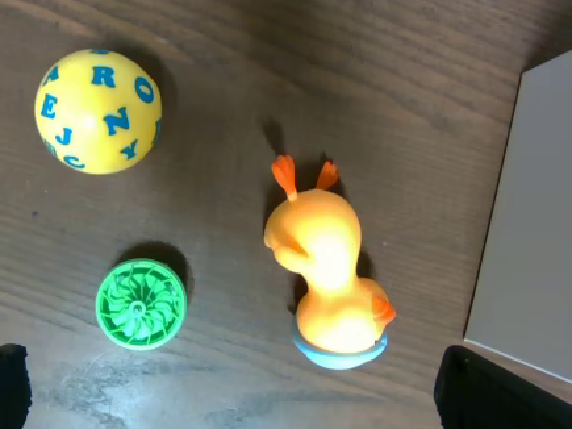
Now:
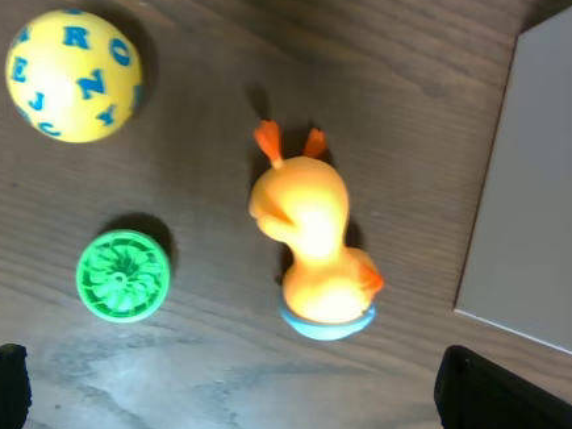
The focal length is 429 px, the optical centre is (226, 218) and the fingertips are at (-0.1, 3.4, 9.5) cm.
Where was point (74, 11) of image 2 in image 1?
[102, 51]
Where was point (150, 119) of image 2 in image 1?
[167, 150]
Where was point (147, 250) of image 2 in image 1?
[165, 279]
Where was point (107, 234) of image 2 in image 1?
[126, 263]
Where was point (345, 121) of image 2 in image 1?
[356, 154]
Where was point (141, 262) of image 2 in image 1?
[159, 291]
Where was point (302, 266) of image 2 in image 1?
[316, 296]
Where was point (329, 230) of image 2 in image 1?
[343, 262]
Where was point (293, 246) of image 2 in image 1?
[308, 277]
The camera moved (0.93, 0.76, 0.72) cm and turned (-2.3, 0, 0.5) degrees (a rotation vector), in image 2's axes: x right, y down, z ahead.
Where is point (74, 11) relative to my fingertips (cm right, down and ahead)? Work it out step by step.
Same point in image 1: (102, 51)
Lens distortion: small
With the camera's turn undone = (102, 51) rotated by (2.3, 0, -0.5) degrees = (98, 32)
Disparity in x = 98 - 74 = 24 px
Pixels from centre = 98 - 226 = -128 px
Depth = (focal length · move right - pixels from centre · move ahead) / disparity = (429 · 0.93 - (-128) · 0.72) / 24 = (398.97 - (-92.16)) / 24 = 491.13 / 24 = 20.5 cm
Right of the camera ≈ -7.4 cm
Down from the camera ≈ -10.0 cm
From the fingertips = (right, down, depth) - fingertips = (-7.4, -10.0, 20.5) - (-0.1, 3.4, 9.5) = (-7.3, -13.4, 11.0) cm
Would the fingertips close on that exact spot? no
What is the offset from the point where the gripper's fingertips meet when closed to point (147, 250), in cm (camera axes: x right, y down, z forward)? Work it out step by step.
Same point in image 1: (165, 279)
Lens distortion: small
With the camera's turn undone = (165, 279) rotated by (2.3, 0, -0.5) degrees = (166, 262)
Disparity in x = 166 - 147 = 19 px
Pixels from centre = 166 - 226 = -60 px
Depth = (focal length · move right - pixels from centre · move ahead) / disparity = (429 · 0.93 - (-60) · 0.72) / 19 = (398.97 - (-43.2)) / 19 = 442.17 / 19 = 23.3 cm
Right of the camera = (x - centre x) · depth / focal length = (147 - 226) · 23.3 / 429 = -4.3 cm
Down from the camera = (y - centre y) · depth / focal length = (250 - 218) · 23.3 / 429 = 1.7 cm
From the fingertips = (right, down, depth) - fingertips = (-4.3, 1.7, 23.3) - (-0.1, 3.4, 9.5) = (-4.2, -1.7, 13.8) cm
Would the fingertips close on that exact spot? no
